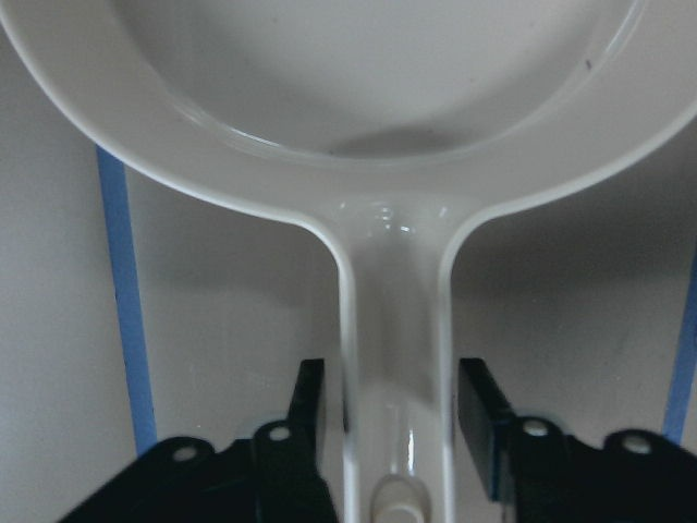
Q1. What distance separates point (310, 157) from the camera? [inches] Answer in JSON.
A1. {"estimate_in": 7.4}

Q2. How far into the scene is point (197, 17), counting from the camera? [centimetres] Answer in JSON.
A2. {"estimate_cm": 17.6}

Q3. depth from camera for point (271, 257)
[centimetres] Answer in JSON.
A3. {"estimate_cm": 20.4}

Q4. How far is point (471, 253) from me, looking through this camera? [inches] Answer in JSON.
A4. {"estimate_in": 8.1}

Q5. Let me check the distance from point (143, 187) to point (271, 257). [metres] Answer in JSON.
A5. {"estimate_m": 0.056}

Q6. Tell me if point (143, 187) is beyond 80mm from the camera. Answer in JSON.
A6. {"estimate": true}

